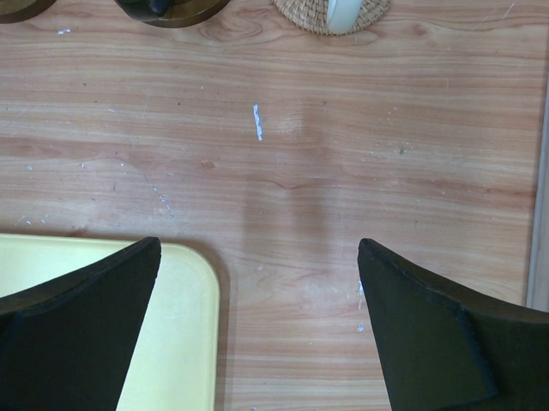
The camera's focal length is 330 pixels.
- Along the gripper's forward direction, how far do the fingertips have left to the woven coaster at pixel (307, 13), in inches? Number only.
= 6.8
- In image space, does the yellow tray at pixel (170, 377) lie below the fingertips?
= yes
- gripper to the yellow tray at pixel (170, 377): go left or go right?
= left
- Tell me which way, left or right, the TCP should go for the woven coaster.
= right
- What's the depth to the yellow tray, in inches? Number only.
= 9.7
